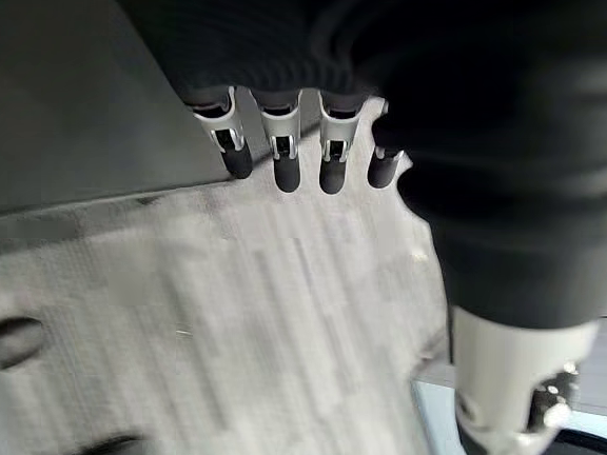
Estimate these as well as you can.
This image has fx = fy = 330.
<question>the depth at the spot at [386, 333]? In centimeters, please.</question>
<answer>roughly 97.9 centimeters</answer>
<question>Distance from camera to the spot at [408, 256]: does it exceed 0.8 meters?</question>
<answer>yes</answer>
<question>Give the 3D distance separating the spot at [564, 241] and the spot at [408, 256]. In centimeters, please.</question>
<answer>roughly 109.7 centimeters</answer>
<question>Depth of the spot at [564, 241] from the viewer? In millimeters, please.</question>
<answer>roughly 61 millimeters</answer>
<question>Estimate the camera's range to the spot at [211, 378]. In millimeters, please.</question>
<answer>roughly 634 millimeters</answer>
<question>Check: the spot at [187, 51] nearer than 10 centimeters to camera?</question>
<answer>yes</answer>
